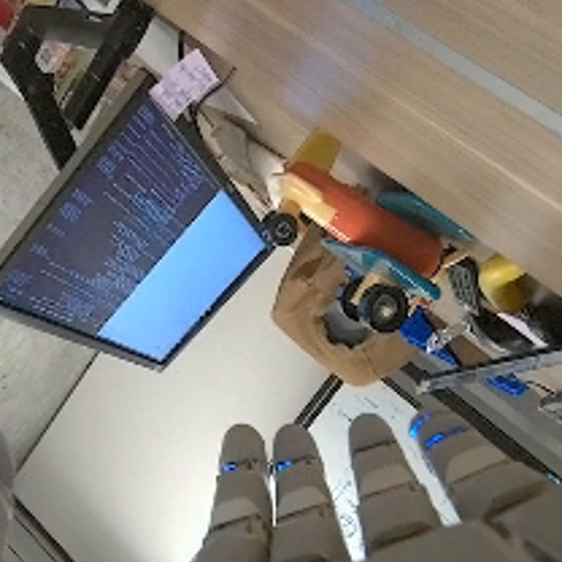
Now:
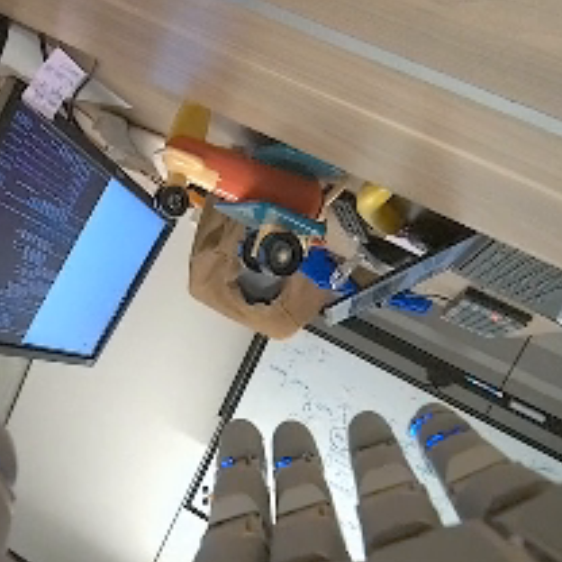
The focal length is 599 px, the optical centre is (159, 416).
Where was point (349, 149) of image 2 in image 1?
[486, 215]
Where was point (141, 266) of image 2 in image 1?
[230, 284]
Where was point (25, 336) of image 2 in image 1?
[102, 329]
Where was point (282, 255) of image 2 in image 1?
[385, 310]
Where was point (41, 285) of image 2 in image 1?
[128, 282]
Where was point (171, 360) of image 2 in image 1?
[238, 380]
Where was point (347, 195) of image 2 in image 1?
[468, 262]
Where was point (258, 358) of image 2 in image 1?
[327, 400]
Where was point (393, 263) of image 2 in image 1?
[503, 344]
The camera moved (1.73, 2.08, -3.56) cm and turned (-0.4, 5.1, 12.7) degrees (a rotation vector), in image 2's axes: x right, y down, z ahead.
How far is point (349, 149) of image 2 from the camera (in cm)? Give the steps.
Same point in image 1: (486, 215)
Lens distortion: small, but non-square pixels can throw off triangulation
Depth by eye ≈ 60.4 cm
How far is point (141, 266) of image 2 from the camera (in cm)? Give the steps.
Same point in image 1: (230, 284)
Lens distortion: small, but non-square pixels can throw off triangulation
Depth by eye ≈ 137.6 cm
